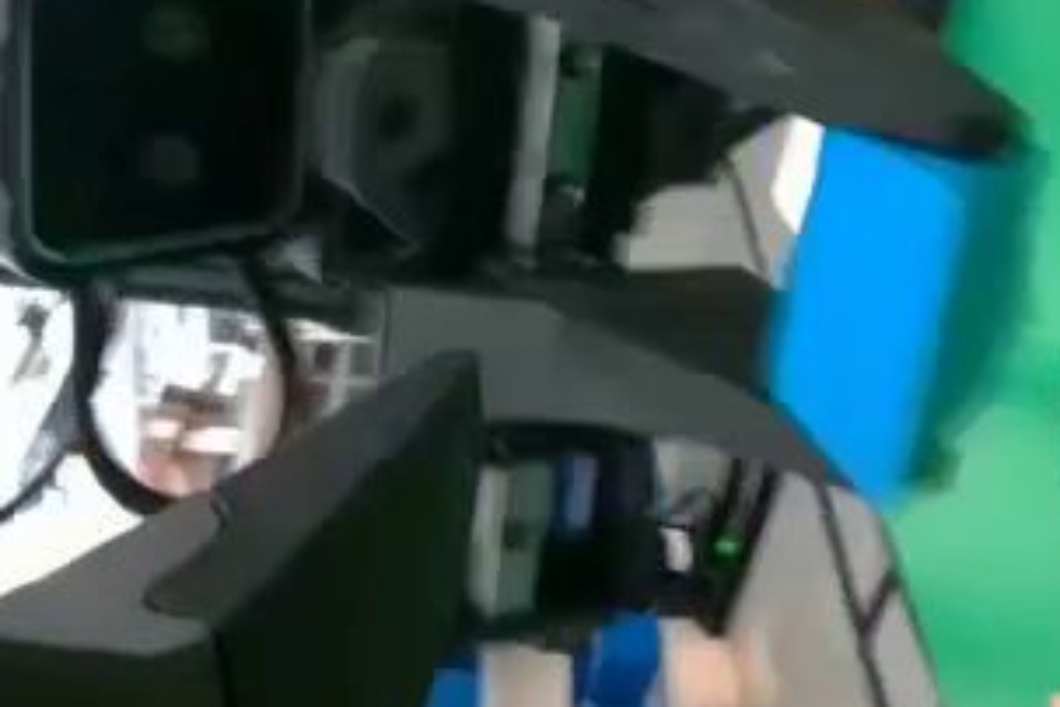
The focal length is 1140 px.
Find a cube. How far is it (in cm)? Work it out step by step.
Position in the image: (904, 299)
Edges: (854, 482), (935, 156)
Apparent span = √((935 − 854)² + (482 − 156)²) = 336 px
Actual span ≈ 3.2 cm
Distance from the camera = focal length × actual span ÷ apparent span = 1140 × 3.2 ÷ 336 = 10.9 cm
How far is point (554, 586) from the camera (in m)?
0.199
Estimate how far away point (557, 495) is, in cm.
19.1
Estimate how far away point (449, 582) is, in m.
0.095
